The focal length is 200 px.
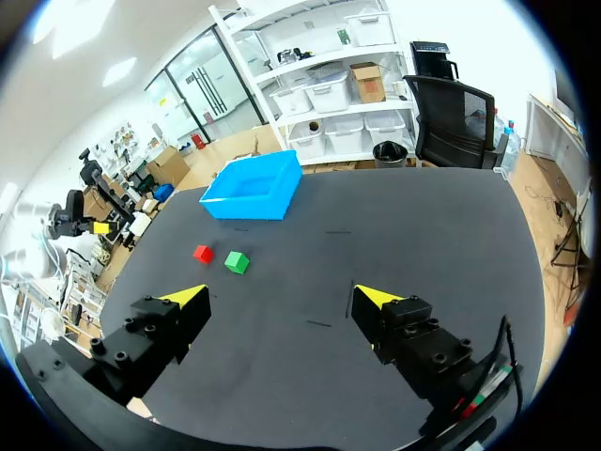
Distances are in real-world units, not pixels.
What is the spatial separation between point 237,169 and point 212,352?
48.2cm

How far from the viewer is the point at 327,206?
0.395 metres

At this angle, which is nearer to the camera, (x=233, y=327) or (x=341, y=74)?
(x=233, y=327)

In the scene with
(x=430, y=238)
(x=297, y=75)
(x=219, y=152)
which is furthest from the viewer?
(x=219, y=152)

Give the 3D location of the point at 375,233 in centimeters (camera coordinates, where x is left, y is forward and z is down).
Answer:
(-14.2, 30.9, 2.3)

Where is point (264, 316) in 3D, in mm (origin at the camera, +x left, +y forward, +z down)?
(40, 285, 151)

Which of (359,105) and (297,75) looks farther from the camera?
(297,75)

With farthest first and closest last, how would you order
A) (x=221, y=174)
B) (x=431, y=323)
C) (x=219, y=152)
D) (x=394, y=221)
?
(x=219, y=152) → (x=221, y=174) → (x=394, y=221) → (x=431, y=323)

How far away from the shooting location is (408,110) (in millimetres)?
1215

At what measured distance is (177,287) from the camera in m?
0.397

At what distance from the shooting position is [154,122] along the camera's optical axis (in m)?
3.375

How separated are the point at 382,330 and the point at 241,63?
163.7 centimetres

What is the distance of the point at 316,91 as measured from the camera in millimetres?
1103

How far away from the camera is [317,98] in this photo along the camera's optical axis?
1145 millimetres

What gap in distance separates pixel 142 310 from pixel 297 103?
1559mm

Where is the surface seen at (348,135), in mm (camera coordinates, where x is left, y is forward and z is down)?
(-444, 1356, -632)

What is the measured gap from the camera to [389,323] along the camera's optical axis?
0.216 ft

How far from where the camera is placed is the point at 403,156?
1151 mm

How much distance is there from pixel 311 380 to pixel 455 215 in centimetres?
34.2

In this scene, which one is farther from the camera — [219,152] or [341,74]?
[219,152]

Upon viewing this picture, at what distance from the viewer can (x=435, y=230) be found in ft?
0.854

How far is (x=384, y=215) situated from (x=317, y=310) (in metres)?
0.197

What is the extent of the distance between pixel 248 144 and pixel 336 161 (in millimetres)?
1350
